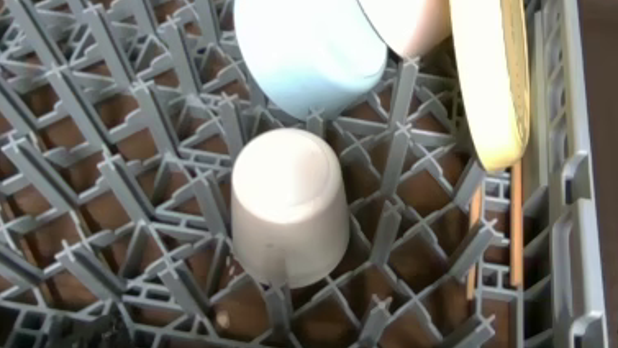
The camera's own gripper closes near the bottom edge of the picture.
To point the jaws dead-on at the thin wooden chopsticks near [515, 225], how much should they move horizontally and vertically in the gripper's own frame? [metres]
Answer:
right: 0.104 m and down: 0.138 m
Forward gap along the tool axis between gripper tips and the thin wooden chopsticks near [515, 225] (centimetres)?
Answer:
24.3 cm
